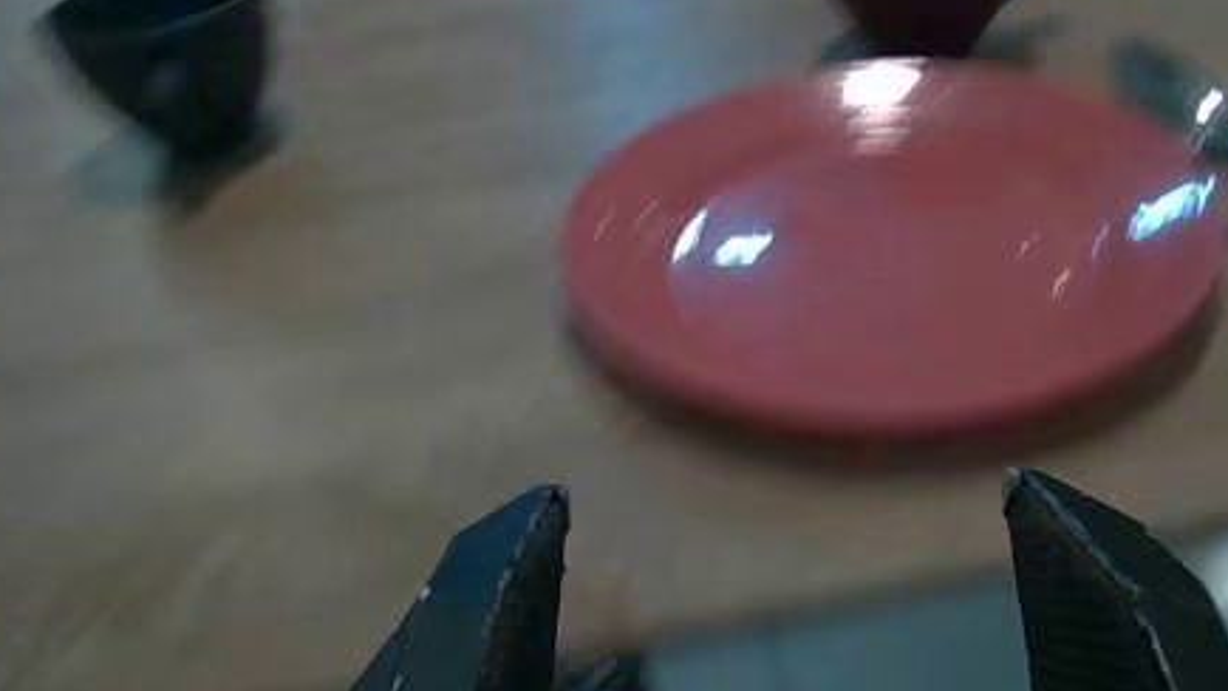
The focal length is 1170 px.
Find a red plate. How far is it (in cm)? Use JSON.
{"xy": [870, 247], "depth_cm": 37.1}
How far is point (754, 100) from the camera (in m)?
0.440
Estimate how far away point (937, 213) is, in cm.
38.1
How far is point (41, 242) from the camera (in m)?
0.465
